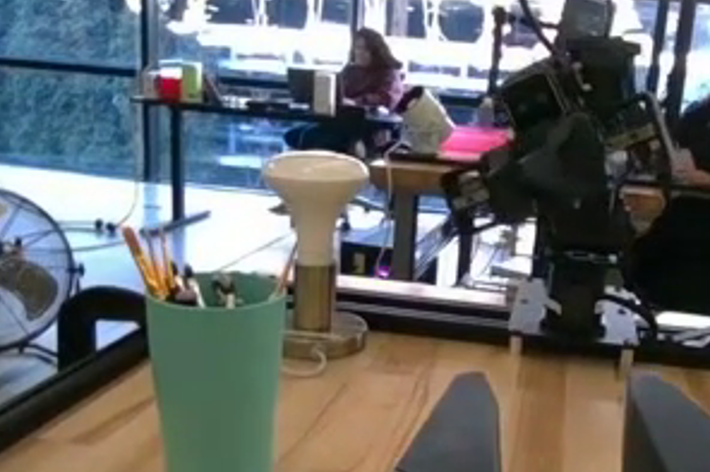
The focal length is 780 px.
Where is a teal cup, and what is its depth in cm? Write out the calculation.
Position in the image: (217, 346)
Opposite edges: (157, 397), (277, 397)
Size in pixels = 277 − 157 = 120 px
Physical size ≈ 6.5 cm
Depth = focal length × physical size / size in pixels = 780 × 6.5 / 120 = 42.2 cm
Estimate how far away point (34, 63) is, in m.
4.54
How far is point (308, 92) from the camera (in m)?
4.13
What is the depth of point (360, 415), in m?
0.60
